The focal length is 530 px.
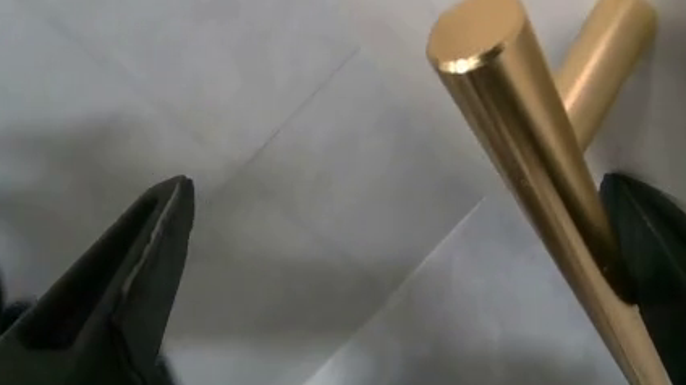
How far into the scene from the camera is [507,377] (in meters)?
0.722

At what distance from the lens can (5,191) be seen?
0.498m

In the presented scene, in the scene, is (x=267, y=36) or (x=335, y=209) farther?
(x=335, y=209)

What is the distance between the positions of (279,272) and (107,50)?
1.302ft

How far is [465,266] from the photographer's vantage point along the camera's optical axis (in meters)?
0.841

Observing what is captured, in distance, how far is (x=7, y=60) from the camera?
427 mm

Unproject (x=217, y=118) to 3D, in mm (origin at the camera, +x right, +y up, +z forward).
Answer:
(-120, 71, 515)

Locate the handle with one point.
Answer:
(546,173)

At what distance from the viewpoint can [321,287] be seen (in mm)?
805

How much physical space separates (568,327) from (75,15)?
0.678 metres

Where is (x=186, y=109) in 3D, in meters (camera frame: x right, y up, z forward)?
(-0.144, 0.078, 0.498)

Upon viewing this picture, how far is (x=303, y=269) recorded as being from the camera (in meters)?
0.769

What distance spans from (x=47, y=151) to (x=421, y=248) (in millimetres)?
558

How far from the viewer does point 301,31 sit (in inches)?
19.47

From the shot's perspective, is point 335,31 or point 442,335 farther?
point 442,335

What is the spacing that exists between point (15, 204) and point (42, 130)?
0.089 meters

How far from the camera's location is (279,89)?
51.8cm
